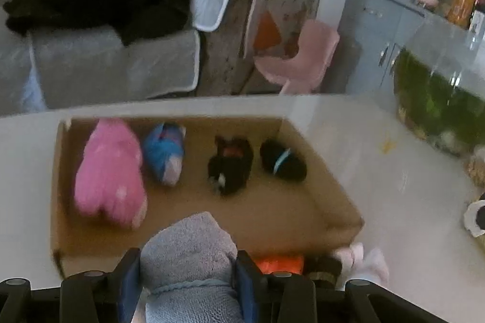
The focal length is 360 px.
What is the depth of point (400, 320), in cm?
7.4
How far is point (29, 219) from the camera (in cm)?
38.7
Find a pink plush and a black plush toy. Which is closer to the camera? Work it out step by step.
Pink plush: pixel (107, 182), depth ≈ 34.9 cm
Black plush toy: pixel (229, 167), depth ≈ 43.2 cm
Compare the depths: 34.9 < 43.2
Closer: pink plush
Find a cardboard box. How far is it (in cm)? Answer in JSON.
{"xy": [280, 217], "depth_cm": 43.2}
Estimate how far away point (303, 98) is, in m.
0.724
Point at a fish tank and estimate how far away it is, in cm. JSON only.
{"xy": [455, 85], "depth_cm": 56.6}
